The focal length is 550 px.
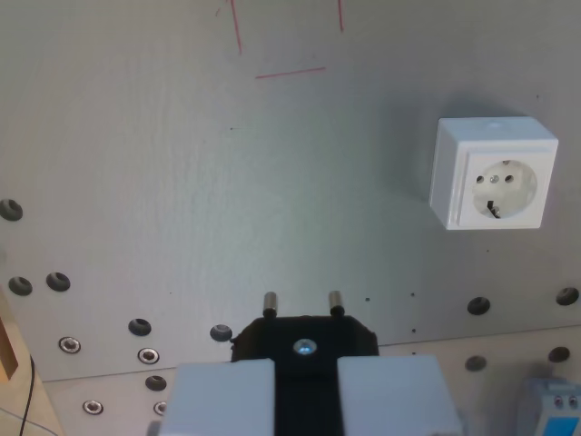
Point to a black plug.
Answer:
[304,338]

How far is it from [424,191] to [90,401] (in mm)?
340

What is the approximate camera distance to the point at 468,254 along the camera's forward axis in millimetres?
425

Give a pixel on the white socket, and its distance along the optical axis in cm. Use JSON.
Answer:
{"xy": [493, 173], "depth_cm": 35.5}

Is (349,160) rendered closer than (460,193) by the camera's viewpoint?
No

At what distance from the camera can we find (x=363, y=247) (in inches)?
16.51

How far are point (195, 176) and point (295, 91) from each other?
3.67 inches

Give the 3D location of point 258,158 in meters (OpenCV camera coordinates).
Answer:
(-0.025, -0.045, 0.385)

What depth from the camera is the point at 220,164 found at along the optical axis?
38.7 centimetres

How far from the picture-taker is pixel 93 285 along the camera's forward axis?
432mm

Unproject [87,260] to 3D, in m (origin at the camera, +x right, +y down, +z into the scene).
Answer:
(-0.157, 0.028, 0.421)

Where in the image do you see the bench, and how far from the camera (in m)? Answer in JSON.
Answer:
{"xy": [182, 182], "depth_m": 0.392}

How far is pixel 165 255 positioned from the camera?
16.53 inches

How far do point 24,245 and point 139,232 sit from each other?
0.286 ft

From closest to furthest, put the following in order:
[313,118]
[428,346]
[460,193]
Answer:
[460,193], [313,118], [428,346]

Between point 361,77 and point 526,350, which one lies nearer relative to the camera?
point 361,77

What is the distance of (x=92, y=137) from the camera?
0.376m

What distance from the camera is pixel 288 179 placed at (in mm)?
392

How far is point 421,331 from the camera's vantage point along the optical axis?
1.502 feet

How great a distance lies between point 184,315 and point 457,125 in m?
0.255
